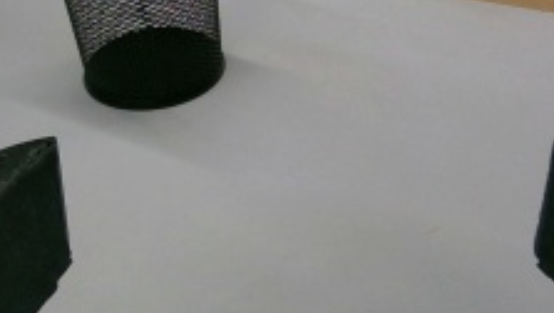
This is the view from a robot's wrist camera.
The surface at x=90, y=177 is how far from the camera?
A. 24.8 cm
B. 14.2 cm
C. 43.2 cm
A

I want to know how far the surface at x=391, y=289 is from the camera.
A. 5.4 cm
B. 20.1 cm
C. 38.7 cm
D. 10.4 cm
B

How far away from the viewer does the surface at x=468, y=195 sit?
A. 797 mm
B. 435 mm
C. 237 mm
C

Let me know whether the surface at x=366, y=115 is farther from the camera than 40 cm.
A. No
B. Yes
A

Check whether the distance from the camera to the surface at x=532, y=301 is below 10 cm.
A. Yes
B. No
B

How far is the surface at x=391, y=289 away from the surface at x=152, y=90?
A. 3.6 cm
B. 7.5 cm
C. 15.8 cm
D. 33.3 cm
C

